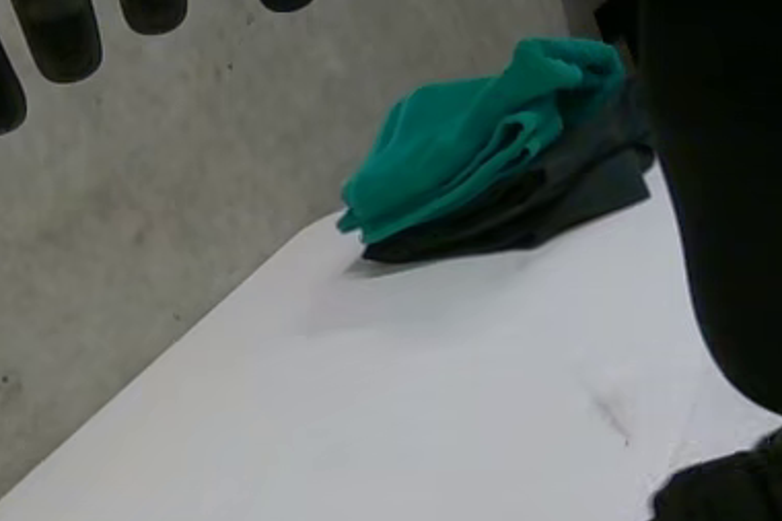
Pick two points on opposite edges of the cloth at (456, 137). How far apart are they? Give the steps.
True size ~ 23.2 cm
Opposite edges: (349, 206), (602, 44)
Size in the image = sqrt((602 - 349)**2 + (206 - 44)**2) = 300 px
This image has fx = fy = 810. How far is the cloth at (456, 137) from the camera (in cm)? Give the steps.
Distance = focal length * true size / size in the image = 810 * 23.2 / 300 = 62.6 cm
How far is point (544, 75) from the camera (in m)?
0.558
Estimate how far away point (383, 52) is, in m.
1.150
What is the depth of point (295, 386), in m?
0.586
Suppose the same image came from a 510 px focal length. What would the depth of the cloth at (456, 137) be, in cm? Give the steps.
Distance = focal length * true size / size in the image = 510 * 23.2 / 300 = 39.4 cm
